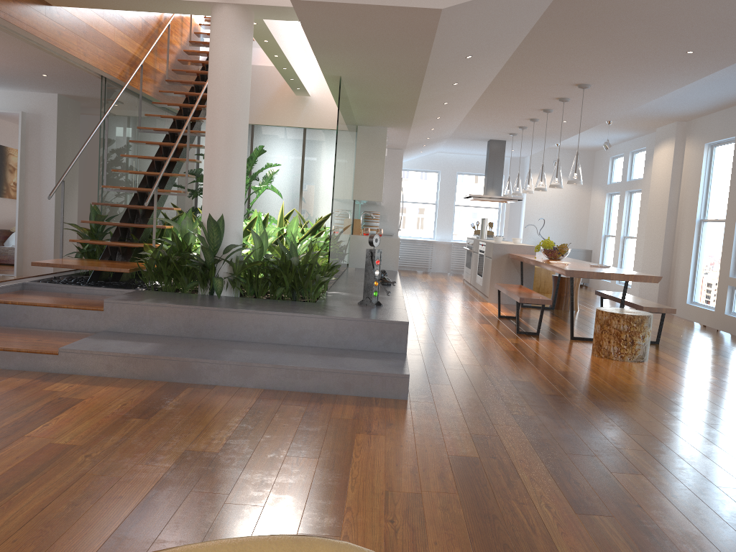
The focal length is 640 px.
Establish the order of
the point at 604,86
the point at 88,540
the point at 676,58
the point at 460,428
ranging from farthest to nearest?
the point at 604,86 → the point at 676,58 → the point at 460,428 → the point at 88,540

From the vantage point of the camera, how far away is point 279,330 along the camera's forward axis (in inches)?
171

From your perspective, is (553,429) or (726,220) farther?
(726,220)

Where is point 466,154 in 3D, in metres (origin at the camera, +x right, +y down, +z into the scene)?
(2.06, -2.54, 13.31)

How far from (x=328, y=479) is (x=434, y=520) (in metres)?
0.49

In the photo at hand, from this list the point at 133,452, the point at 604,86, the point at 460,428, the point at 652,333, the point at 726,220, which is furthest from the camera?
the point at 726,220

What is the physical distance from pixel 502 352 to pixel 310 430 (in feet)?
8.83

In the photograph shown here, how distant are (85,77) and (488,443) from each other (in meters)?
6.04

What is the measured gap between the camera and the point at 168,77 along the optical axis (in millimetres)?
7849

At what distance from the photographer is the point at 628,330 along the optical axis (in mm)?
5331

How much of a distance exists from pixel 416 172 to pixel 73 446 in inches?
456

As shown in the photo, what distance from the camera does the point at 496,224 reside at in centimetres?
1369

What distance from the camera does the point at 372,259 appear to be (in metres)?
4.94

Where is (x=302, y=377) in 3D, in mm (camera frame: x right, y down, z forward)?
(-388, 601, 3765)

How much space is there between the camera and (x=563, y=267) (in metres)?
6.18

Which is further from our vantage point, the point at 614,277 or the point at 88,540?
the point at 614,277

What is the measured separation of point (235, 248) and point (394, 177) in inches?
250

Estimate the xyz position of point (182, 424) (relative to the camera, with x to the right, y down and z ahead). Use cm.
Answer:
(-89, 71, 307)

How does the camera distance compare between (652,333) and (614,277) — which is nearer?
(614,277)

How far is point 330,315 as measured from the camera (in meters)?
4.37

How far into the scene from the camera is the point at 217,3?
4.79 meters

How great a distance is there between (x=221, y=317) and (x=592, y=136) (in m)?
8.62

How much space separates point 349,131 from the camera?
23.3 feet
